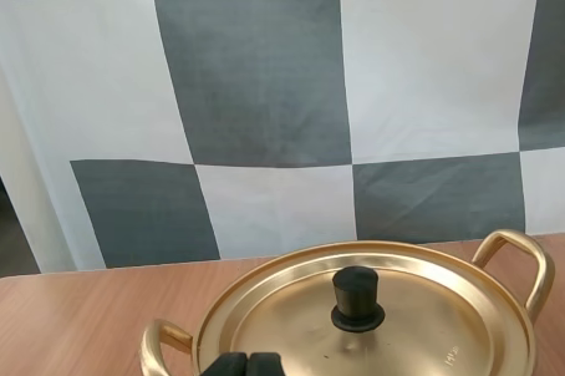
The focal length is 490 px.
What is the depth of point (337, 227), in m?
0.468
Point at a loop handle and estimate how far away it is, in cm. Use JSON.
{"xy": [518, 263], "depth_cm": 41.2}
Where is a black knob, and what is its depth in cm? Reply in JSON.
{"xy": [355, 299], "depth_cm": 23.5}
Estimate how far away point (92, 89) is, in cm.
46.0
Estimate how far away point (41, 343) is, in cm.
38.4
